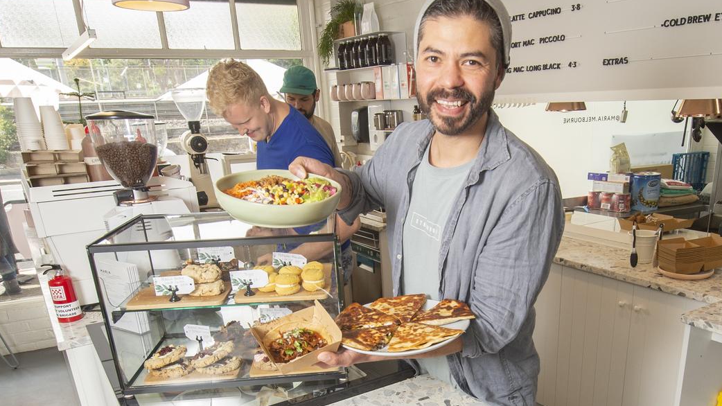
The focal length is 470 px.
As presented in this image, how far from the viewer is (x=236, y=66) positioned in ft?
7.56

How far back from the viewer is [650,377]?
2257 mm

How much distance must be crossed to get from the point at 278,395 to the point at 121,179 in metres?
1.23

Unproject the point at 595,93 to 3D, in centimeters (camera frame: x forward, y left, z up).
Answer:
(297, -149, 70)

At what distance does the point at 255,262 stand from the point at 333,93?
13.8ft

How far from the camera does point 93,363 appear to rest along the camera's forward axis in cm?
185

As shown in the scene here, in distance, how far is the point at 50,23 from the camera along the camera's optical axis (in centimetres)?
478

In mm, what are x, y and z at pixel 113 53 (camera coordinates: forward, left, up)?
(5038, 2596, 1569)

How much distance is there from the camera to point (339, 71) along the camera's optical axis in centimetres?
516

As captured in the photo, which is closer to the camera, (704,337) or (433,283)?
(433,283)

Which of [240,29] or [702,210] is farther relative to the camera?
[240,29]

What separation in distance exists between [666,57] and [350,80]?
11.4 ft

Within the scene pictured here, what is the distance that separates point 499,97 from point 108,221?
9.28ft

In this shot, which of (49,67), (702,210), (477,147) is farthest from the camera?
(49,67)

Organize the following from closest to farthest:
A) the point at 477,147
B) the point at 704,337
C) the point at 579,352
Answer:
the point at 477,147, the point at 704,337, the point at 579,352

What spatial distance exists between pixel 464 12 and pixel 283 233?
0.84 m

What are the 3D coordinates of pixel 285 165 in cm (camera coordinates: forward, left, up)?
(233, 37, 18)

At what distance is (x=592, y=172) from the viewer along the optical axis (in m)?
3.40

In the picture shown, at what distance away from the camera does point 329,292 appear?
1.52 m

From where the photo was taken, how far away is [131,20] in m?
5.12

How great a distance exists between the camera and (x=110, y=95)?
5.14 meters

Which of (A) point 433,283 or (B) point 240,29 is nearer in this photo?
(A) point 433,283

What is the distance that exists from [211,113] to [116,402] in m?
4.76
